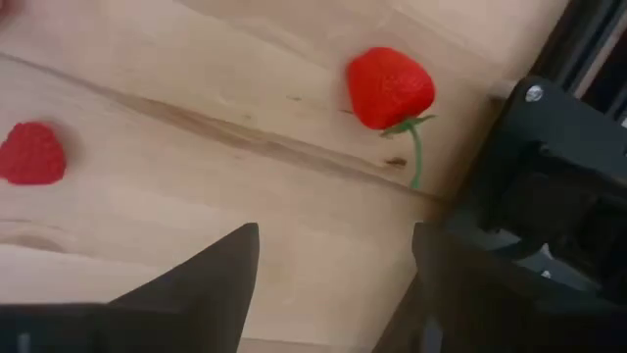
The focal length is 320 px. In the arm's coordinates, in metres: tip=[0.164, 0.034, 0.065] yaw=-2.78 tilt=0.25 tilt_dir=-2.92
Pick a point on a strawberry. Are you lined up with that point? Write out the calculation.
Strawberry: at (390, 87)
Going straight down, the gripper lands at: (292, 155)
Gap right in the picture ≈ 0.041 m
Gap up in the picture ≈ 0.041 m
Picture right, in the arm's axes = (cos(yaw), sin(yaw)) = (cos(-2.78), sin(-2.78)) = (-0.935, -0.354)
Picture up, in the arm's axes = (-sin(yaw), cos(yaw)) = (0.354, -0.935)
Move = gap right · picture right + gap up · picture up = 0.041 · (-0.935, -0.354) + 0.041 · (0.354, -0.935) = (-0.024, -0.053) m
New position = tip + move = (0.164, 0.034) + (-0.024, -0.053) = (0.140, -0.019) m
Length of the move = √((-0.024)² + (-0.053)²) = 0.058 m
Lined up (within 0.02 m)? 0.058 ≥ 0.02, so no
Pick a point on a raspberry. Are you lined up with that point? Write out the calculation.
Raspberry: at (32, 155)
Going straight down, the gripper lands at: (292, 155)
Gap right in the picture ≈ -0.120 m
Gap up in the picture ≈ 0.013 m
Picture right, in the arm's axes = (cos(yaw), sin(yaw)) = (cos(-2.78), sin(-2.78)) = (-0.935, -0.354)
Picture up, in the arm's axes = (-sin(yaw), cos(yaw)) = (0.354, -0.935)
Move = gap right · picture right + gap up · picture up = -0.120 · (-0.935, -0.354) + 0.013 · (0.354, -0.935) = (0.117, 0.030) m
New position = tip + move = (0.164, 0.034) + (0.117, 0.030) = (0.281, 0.064) m
Length of the move = √(0.117² + 0.030²) = 0.121 m
Lined up (within 0.02 m)? 0.121 ≥ 0.02, so no
